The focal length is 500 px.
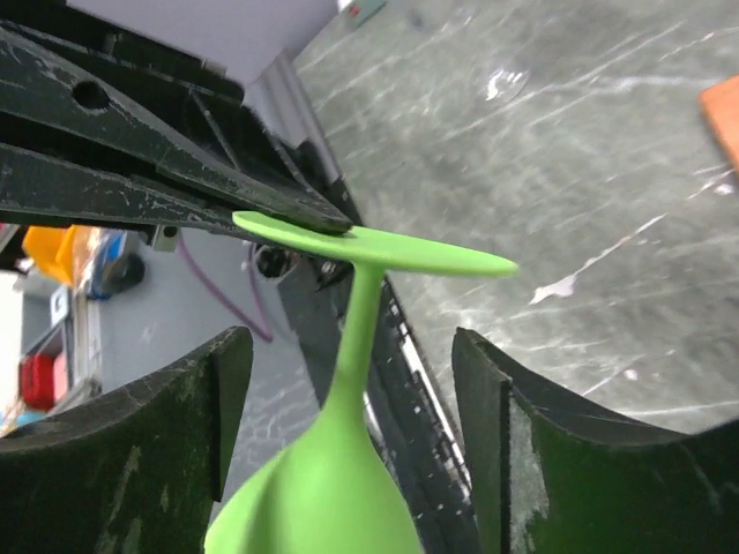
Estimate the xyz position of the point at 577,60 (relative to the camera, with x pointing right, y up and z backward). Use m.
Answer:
(0.183, 0.190, -0.434)

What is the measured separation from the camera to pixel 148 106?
0.170m

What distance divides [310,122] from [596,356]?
0.443m

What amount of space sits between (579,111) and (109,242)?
72.5 cm

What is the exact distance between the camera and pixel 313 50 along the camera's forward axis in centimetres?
68.6

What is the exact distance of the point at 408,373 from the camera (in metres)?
0.443

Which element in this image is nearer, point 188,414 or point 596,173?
point 188,414

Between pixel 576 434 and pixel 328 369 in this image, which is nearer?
pixel 576 434

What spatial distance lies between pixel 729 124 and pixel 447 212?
22.2 centimetres

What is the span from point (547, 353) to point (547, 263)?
7.2 centimetres

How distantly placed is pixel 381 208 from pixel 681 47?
289 millimetres

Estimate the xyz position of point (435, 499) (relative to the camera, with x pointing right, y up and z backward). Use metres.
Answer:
(0.052, -0.175, -0.394)

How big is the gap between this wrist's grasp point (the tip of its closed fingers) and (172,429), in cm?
6.7

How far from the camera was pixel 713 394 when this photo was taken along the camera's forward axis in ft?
1.011

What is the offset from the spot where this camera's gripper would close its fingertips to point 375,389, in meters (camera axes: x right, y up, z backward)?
(0.011, -0.084, -0.307)

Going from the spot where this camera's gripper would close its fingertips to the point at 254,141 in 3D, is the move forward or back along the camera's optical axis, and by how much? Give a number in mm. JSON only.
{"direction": "forward", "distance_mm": 38}

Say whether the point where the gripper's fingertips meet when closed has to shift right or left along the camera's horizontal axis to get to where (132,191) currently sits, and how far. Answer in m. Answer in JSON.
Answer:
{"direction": "left", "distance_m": 0.065}

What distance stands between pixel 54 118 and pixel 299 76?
59.6cm

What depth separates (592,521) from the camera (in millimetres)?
60

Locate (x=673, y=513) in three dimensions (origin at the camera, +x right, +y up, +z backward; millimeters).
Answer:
(29, -22, -47)

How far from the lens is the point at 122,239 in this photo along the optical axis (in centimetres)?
82.2

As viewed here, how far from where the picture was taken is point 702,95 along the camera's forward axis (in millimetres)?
343

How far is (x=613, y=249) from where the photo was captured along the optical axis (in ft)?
1.212

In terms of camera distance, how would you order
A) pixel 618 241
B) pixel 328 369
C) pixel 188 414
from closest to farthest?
pixel 188 414, pixel 618 241, pixel 328 369

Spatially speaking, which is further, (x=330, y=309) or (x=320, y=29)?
(x=320, y=29)

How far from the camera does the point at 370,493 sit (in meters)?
0.132

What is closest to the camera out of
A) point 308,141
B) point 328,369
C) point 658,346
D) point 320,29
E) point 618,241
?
point 658,346
